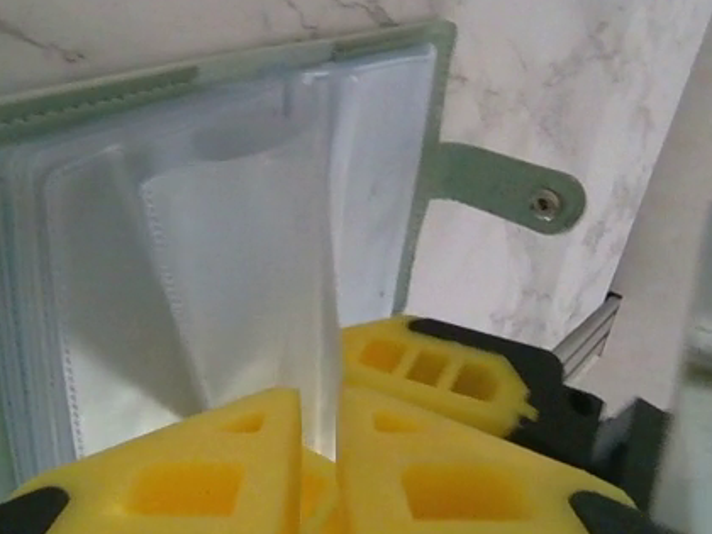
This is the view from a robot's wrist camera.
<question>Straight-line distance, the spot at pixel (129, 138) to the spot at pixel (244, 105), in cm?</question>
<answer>around 2.6 cm</answer>
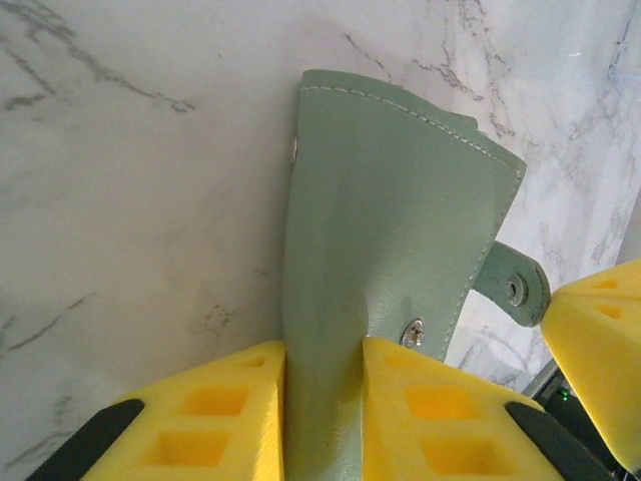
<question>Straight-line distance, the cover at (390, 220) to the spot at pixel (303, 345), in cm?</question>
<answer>around 3.1 cm</answer>
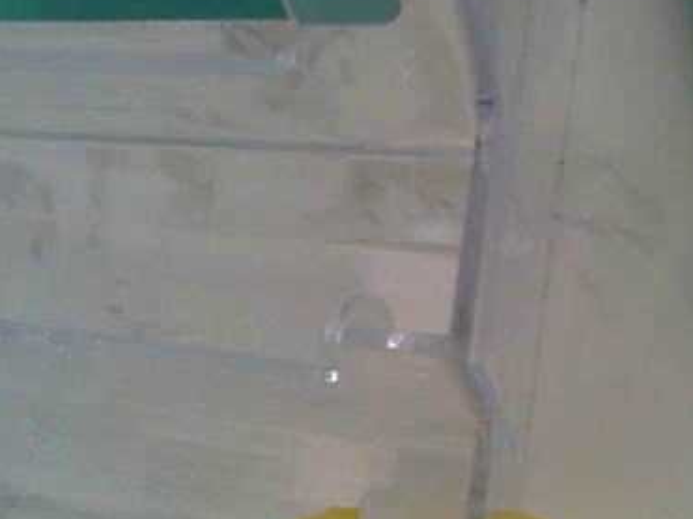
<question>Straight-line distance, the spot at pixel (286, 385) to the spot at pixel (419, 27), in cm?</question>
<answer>around 6.6 cm</answer>
